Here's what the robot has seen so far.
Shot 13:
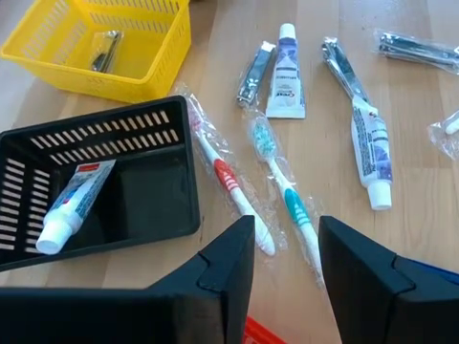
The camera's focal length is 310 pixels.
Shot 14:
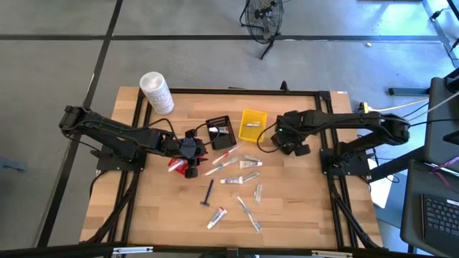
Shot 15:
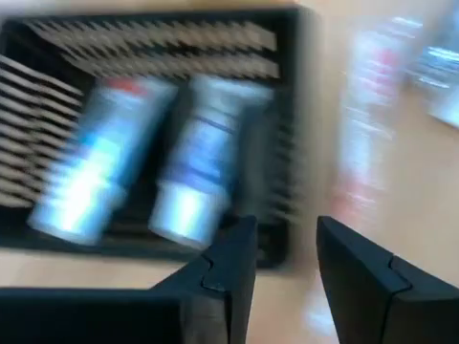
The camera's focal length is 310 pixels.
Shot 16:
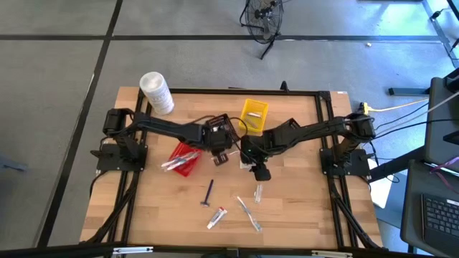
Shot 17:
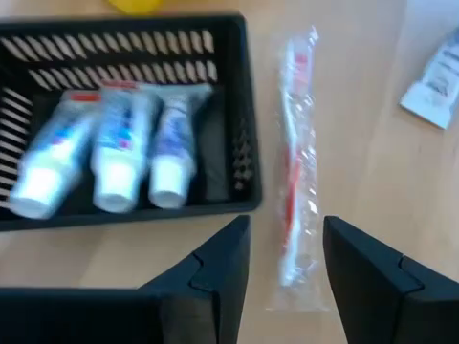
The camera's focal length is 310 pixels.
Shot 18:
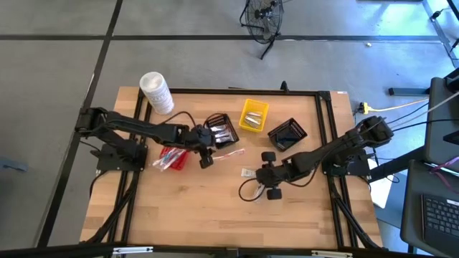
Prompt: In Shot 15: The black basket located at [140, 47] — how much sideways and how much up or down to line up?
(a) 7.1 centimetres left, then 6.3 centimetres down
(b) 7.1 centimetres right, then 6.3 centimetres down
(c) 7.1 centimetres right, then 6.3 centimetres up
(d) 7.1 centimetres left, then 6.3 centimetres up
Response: (d)

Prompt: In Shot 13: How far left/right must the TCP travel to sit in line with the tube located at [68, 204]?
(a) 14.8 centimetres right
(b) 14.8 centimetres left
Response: (b)

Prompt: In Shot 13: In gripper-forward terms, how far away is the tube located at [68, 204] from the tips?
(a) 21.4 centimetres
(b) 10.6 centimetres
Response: (b)

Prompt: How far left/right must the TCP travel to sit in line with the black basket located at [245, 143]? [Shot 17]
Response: 1.7 centimetres left

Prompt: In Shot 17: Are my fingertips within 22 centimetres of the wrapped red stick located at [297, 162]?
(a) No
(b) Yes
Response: (b)

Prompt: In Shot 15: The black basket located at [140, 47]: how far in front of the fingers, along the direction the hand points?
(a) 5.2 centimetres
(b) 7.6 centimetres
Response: (b)

